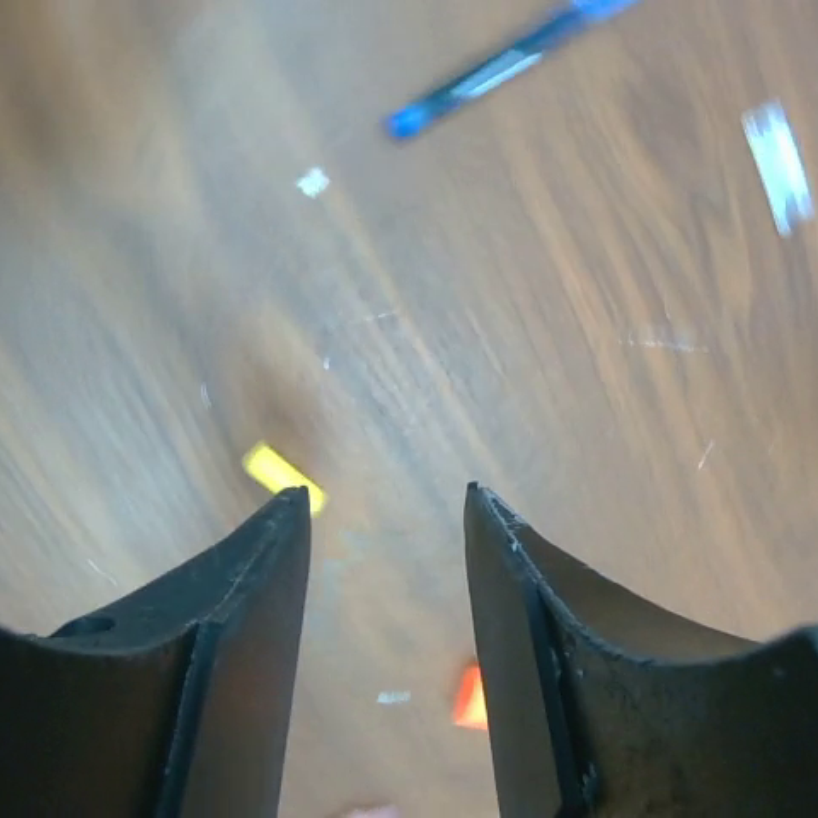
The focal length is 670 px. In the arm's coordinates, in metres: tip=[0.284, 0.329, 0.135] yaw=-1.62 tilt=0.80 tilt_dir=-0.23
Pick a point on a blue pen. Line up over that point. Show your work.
Blue pen: pixel (478, 86)
Where the gripper would land: (333, 435)
Gap right in the image ≈ 0.054 m
Gap up in the image ≈ 0.136 m
Image right, in the arm's axes = (cos(yaw), sin(yaw)) = (cos(-1.62), sin(-1.62)) = (-0.049, -0.999)
Image up, in the arm's axes = (-sin(yaw), cos(yaw)) = (0.999, -0.049)
Move = gap right × image right + gap up × image up = 0.054 × (-0.049, -0.999) + 0.136 × (0.999, -0.049) = (0.133, -0.061) m
Target = tip + move = (0.284, 0.329) + (0.133, -0.061) = (0.417, 0.268) m
Length of the move = √(0.133² + (-0.061)²) = 0.146 m
Already lined up (within 0.02 m)? 0.146 ≥ 0.02, so no
